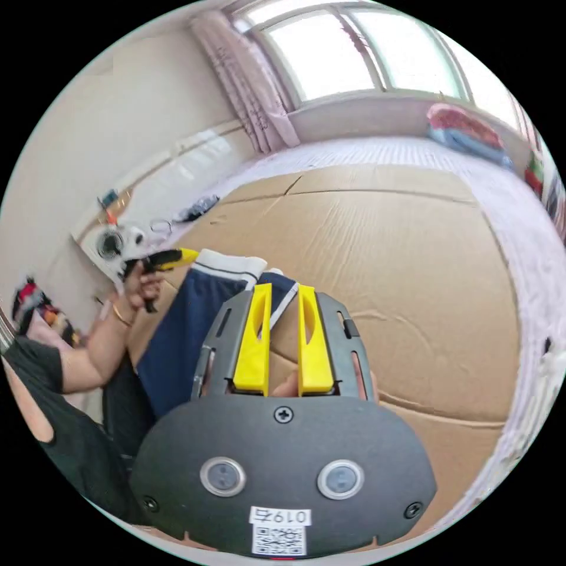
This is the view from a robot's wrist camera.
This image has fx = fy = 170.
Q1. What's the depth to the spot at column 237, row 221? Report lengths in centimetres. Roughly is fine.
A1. roughly 72 centimetres

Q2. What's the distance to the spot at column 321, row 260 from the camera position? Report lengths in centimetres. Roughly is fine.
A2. roughly 37 centimetres

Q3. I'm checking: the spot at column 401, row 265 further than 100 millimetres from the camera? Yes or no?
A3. yes

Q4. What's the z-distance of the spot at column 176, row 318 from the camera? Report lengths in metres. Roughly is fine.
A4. roughly 0.39 metres

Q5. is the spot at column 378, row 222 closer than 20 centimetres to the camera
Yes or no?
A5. no

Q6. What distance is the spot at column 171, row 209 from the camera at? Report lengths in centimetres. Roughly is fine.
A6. roughly 162 centimetres

